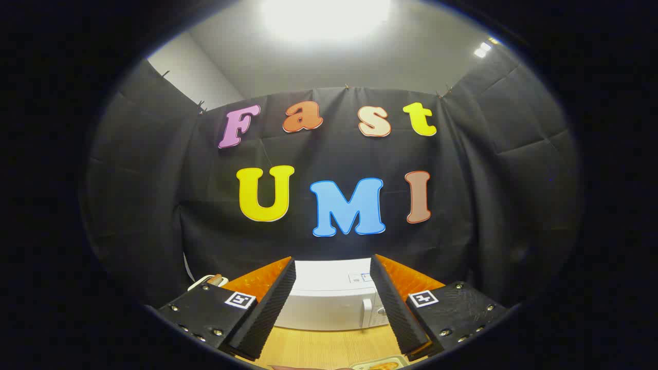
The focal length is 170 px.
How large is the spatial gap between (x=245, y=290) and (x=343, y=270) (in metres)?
0.50

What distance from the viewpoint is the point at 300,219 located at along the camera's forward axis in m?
0.72

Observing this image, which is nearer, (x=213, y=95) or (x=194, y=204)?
(x=194, y=204)

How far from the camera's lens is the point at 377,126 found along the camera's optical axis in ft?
2.65

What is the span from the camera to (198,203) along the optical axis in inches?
26.91

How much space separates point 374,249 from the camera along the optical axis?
716 millimetres

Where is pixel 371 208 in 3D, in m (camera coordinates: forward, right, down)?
(0.729, 0.170, 0.085)

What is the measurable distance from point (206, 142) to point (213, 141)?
4.9 centimetres

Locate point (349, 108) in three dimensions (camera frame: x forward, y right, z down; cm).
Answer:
(82.8, 8.7, -52.8)

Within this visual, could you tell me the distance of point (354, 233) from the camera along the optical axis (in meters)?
0.72

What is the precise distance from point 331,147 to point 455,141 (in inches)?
29.14

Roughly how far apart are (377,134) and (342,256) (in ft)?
2.29

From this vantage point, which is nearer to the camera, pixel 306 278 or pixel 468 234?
pixel 306 278

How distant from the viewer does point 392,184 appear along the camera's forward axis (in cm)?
74.9

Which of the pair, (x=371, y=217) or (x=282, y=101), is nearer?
(x=371, y=217)

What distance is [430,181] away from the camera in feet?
2.50

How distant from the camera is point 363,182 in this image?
29.29 inches
